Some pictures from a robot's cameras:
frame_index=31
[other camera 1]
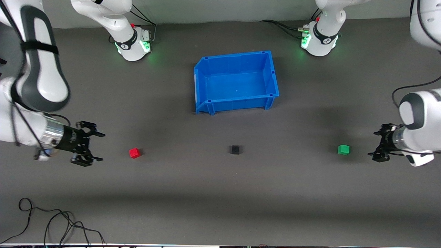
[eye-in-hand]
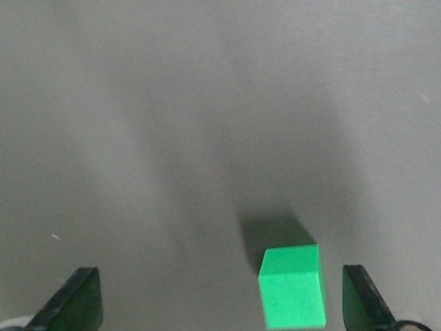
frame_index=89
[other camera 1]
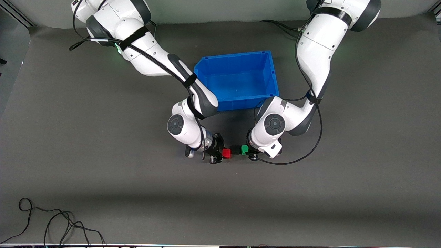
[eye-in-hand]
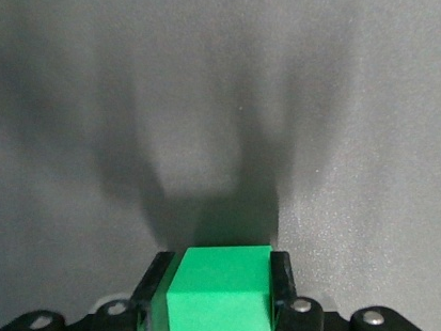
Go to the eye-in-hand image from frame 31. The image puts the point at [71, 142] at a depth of 28.0cm.
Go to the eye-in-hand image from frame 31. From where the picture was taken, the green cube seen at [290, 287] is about 23.6cm away.
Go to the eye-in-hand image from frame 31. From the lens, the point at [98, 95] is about 26.7cm away.
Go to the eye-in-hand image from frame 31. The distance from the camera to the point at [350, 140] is 23.9cm.
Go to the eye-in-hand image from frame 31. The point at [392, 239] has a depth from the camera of 25.0cm.
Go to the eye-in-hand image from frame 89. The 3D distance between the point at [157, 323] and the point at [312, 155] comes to 7.9cm.
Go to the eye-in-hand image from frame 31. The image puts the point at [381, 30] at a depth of 21.8cm.
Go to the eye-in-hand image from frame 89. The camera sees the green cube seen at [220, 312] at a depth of 13.9cm.
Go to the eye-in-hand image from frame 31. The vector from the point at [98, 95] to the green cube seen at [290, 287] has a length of 16.6cm.
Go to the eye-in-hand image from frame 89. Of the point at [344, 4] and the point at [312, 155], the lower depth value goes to the point at [344, 4].
